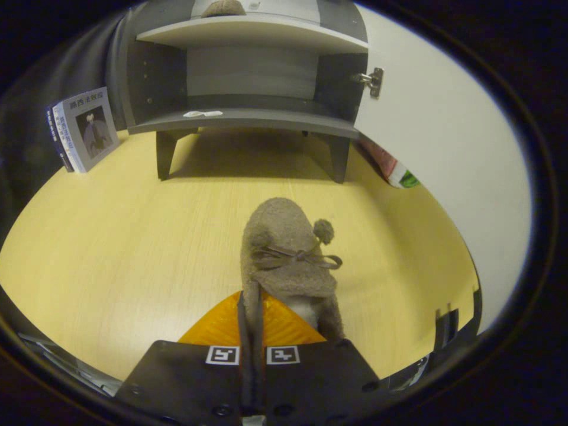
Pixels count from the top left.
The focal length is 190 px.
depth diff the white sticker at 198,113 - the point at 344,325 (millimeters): 41
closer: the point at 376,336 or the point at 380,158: point at 376,336
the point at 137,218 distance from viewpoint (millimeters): 216
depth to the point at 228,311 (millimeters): 108
